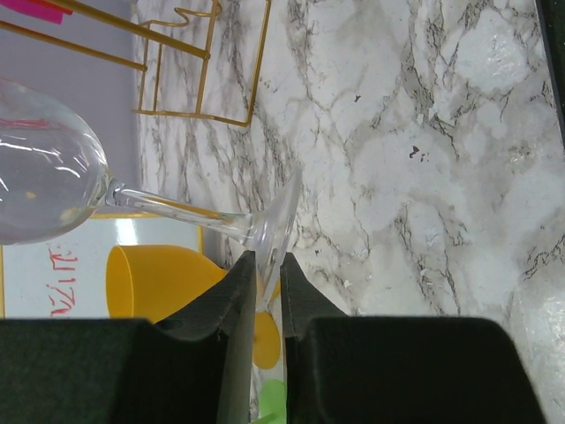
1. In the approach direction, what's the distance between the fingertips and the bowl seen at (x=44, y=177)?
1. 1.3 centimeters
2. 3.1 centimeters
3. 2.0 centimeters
2. 3.1 centimeters
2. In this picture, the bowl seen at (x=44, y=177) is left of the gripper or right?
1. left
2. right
1. left
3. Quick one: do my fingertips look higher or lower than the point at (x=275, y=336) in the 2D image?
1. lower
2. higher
2. higher
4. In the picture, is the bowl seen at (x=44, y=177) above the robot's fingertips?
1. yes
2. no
1. yes
